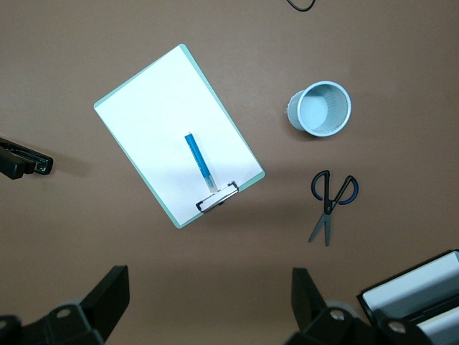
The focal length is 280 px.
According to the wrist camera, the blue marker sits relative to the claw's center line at 2.7 inches up.
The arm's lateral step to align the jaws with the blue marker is 2.3 inches to the left.
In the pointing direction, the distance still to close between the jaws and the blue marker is 15.6 inches.
